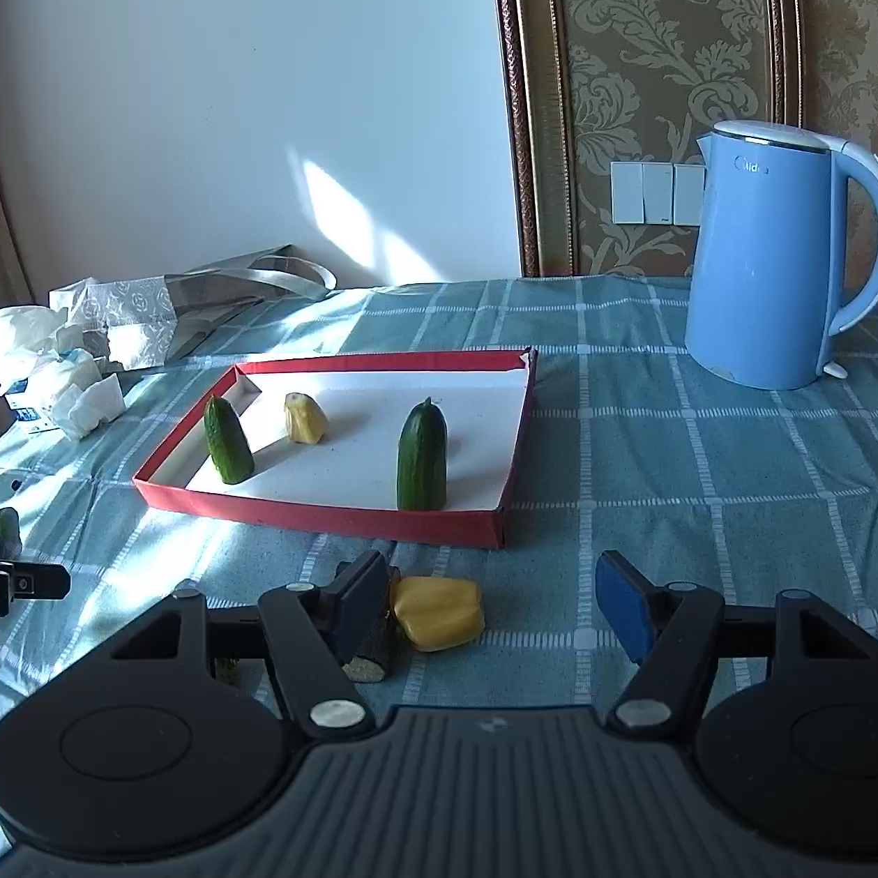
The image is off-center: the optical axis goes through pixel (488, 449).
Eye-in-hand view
Along the camera axes (x right, y down, z forward), how far is the blue kettle from the camera in each direction? Give signed values in millimeters.
(240, -104, 402)

With axes x right, y down, z forward, give the vector in millimeters that goes from the camera to the yellow pepper chunk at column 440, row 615.
(-27, 97, 269)

